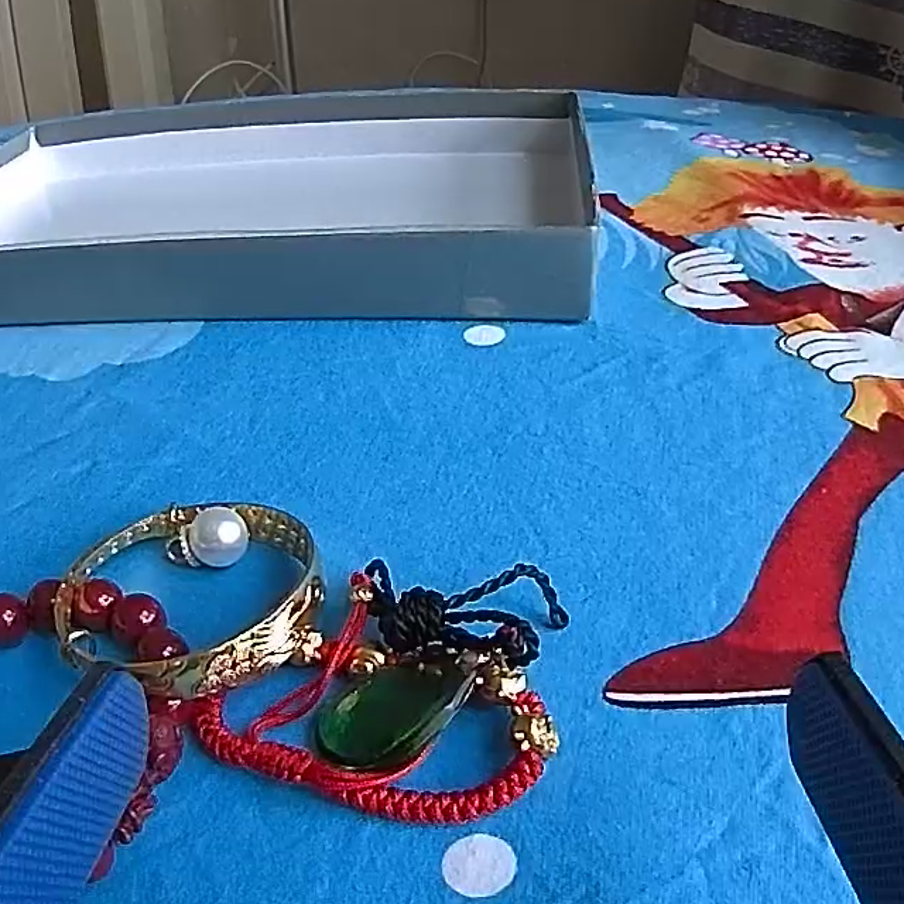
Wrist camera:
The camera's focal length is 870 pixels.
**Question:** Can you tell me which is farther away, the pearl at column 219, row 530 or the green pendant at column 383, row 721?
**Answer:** the pearl

